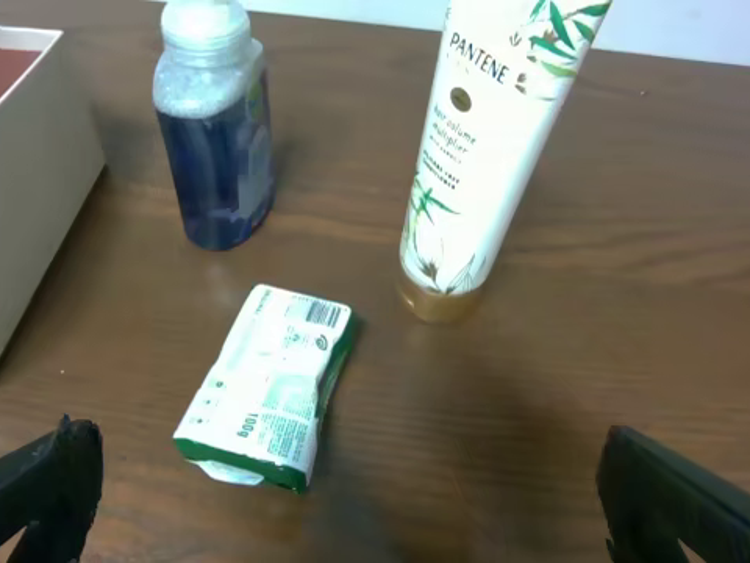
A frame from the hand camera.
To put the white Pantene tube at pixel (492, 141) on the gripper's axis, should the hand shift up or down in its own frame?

Up

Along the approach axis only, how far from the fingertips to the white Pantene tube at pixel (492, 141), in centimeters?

Approx. 12.3cm

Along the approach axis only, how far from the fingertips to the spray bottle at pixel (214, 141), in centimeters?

Approx. 18.2cm

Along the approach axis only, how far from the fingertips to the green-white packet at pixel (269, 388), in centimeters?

Approx. 10.0cm

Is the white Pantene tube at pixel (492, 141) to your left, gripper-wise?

No

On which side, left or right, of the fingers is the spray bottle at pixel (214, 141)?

Left

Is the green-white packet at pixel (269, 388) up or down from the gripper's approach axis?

Down

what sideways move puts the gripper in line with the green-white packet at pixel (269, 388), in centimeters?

3.3cm left

